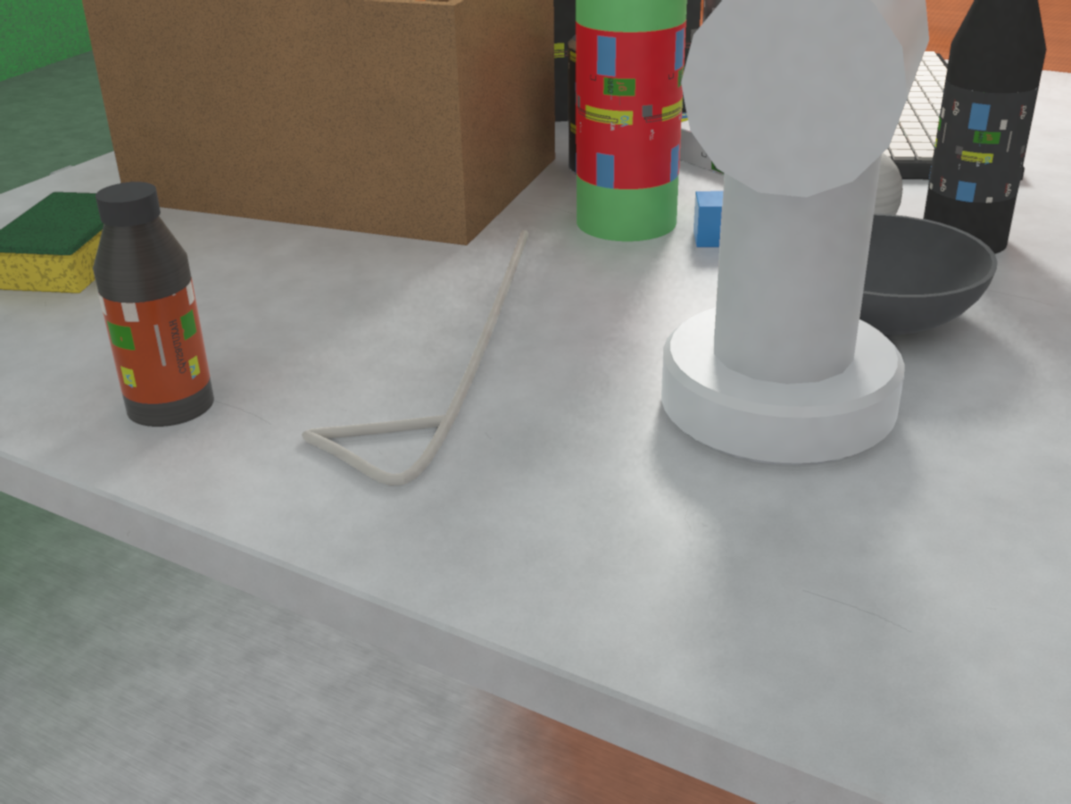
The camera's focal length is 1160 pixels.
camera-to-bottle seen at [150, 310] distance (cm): 60.5
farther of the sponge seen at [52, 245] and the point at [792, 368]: sponge seen at [52, 245]
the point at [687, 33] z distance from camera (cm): 107.9
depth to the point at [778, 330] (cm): 58.3
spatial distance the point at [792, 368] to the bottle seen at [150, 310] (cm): 33.4
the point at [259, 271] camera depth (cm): 81.8
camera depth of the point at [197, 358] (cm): 63.7
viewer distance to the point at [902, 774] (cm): 42.2
